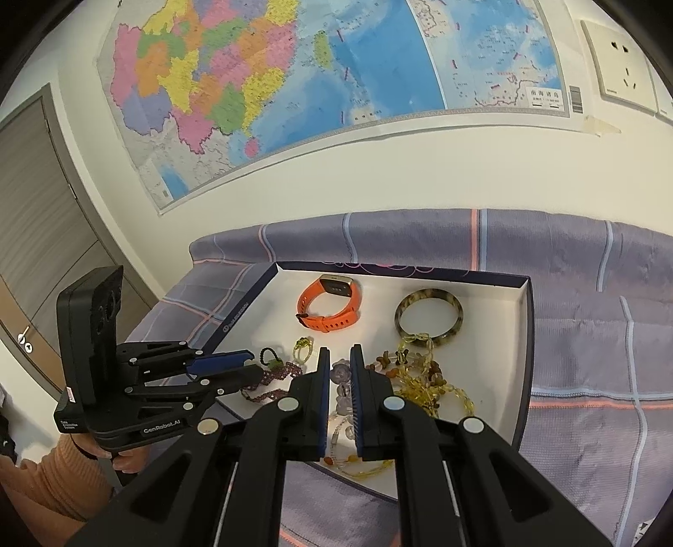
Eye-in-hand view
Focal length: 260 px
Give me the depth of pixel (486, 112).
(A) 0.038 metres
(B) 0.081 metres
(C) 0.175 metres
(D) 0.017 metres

C

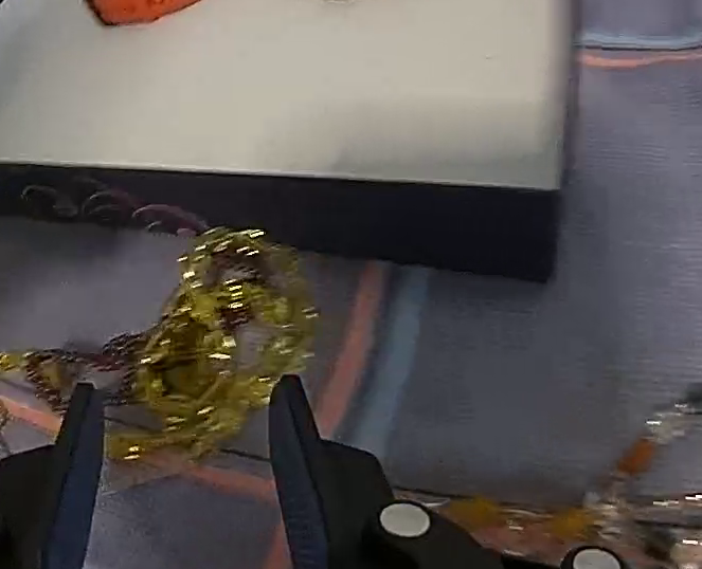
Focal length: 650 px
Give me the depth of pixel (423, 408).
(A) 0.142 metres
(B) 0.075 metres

A

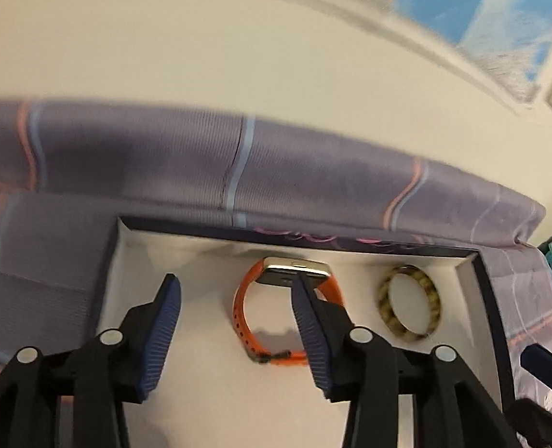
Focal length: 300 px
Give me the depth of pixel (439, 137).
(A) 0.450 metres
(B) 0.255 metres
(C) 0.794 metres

B

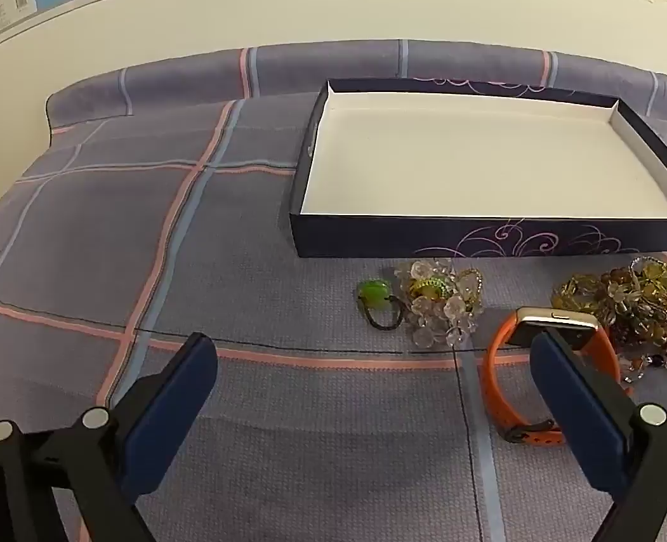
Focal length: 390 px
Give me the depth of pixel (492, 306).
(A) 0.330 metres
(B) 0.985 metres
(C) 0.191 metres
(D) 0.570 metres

C

